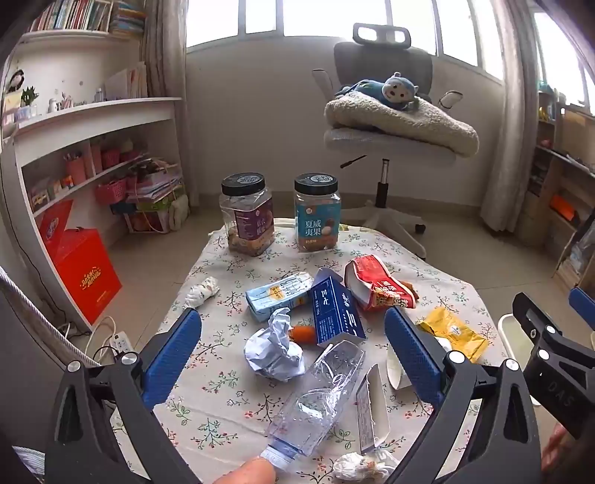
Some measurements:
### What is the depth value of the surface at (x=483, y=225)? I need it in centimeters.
It's 119.4 cm away.

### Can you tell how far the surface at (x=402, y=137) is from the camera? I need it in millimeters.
Looks like 619 mm.

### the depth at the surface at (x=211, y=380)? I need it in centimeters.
Roughly 26.4 cm.

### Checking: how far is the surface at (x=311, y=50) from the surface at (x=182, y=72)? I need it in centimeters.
Just about 73.4 cm.

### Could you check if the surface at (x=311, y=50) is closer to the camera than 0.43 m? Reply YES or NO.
NO

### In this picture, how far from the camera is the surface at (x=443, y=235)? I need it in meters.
Maybe 1.094 m.

